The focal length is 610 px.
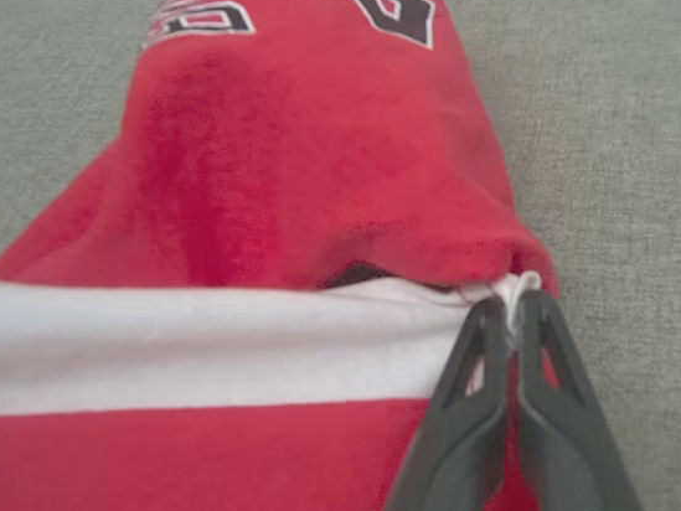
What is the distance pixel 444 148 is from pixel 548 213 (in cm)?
4.2

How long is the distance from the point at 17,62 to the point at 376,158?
0.225m

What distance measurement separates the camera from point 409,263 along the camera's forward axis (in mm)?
106

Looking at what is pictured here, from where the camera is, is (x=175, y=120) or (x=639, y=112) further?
(x=639, y=112)

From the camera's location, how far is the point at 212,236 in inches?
4.98

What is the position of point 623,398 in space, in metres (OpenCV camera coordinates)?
(0.053, 0.028, 0.108)

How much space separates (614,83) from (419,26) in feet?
0.208

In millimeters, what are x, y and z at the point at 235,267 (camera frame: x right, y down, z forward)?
(-19, 2, 128)

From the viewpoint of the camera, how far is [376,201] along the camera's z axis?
10.6 cm

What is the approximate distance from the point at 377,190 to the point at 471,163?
0.84 inches

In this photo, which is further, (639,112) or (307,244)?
(639,112)

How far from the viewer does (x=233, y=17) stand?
114 millimetres

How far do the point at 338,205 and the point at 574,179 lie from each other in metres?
0.064

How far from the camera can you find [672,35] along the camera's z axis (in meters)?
0.155

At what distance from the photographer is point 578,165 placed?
142mm

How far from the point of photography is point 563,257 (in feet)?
0.425

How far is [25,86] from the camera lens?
0.266 metres

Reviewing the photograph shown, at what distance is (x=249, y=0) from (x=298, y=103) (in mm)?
23

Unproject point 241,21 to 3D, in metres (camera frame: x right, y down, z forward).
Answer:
(-0.016, -0.040, 0.114)

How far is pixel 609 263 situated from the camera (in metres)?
0.124
